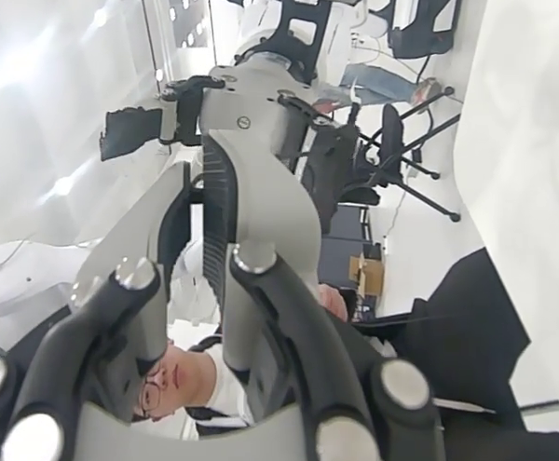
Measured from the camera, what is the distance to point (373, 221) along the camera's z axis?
5101 mm

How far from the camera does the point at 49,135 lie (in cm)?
443.3

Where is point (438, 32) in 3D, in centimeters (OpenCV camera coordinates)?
(98.4, -127.5, 268.5)

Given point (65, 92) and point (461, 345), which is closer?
point (461, 345)

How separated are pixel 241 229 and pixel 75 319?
4.1cm

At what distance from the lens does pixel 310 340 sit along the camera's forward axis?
7.8 centimetres

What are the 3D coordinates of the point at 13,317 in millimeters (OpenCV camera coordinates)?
(-324, 106, 475)

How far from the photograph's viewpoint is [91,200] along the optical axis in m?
5.290

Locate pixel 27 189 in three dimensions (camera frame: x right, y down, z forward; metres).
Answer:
(-2.899, -0.453, 4.294)

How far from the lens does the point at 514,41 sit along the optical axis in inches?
15.03

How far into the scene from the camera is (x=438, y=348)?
3.442ft

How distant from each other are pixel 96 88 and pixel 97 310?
231.12 inches

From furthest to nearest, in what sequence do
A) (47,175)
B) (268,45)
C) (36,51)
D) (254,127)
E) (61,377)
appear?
(47,175), (36,51), (268,45), (254,127), (61,377)

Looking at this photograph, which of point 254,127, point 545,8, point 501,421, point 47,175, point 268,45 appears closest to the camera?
point 254,127

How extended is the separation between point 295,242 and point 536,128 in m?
0.328

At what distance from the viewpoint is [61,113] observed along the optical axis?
179.20 inches

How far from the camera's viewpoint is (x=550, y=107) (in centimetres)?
33.8

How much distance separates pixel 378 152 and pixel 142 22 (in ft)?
16.313

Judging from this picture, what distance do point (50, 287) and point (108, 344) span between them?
1.536 ft

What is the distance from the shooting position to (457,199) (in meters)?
2.846

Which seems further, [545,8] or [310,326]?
[545,8]

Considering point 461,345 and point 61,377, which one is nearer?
point 61,377

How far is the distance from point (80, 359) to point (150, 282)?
18 millimetres
